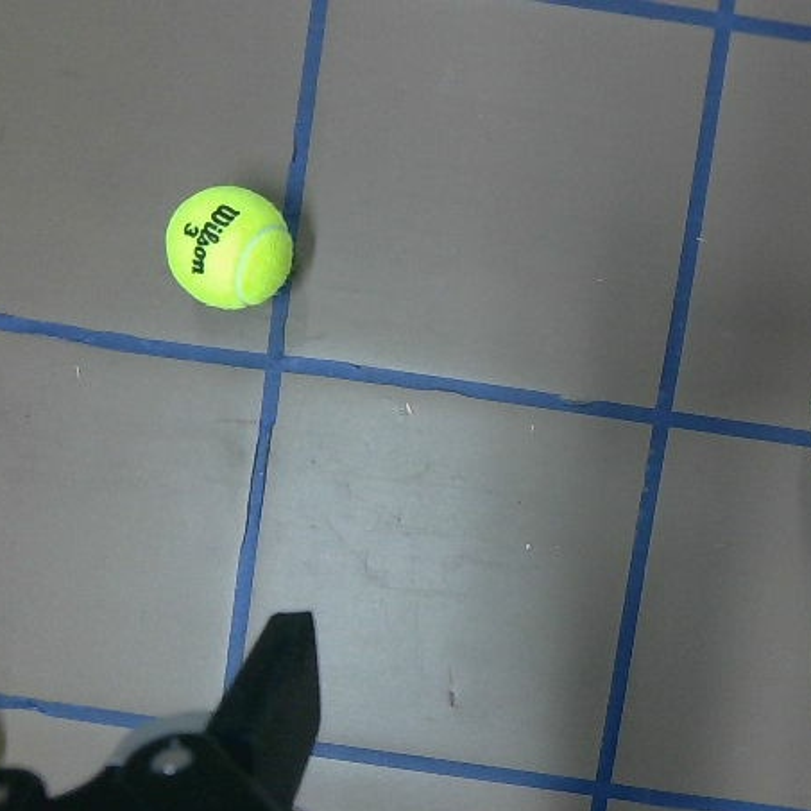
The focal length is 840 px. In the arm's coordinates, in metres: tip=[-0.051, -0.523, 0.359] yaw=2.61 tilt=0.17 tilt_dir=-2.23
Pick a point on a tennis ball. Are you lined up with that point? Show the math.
Tennis ball: at (228, 247)
Where the gripper would land: (527, 469)
Error right in the image ≈ -0.155 m
Error up in the image ≈ 0.124 m
Image right, in the arm's axes = (cos(yaw), sin(yaw)) = (cos(2.61), sin(2.61)) = (-0.862, 0.507)
Image up, in the arm's axes = (-sin(yaw), cos(yaw)) = (-0.507, -0.862)
Move = error right × image right + error up × image up = -0.155 × (-0.862, 0.507) + 0.124 × (-0.507, -0.862) = (0.071, -0.185) m
Target = tip + move = (-0.051, -0.523) + (0.071, -0.185) = (0.020, -0.708) m
Length of the move = √(0.071² + (-0.185)²) = 0.198 m
Lined up (within 0.02 m)? 0.198 ≥ 0.02, so no
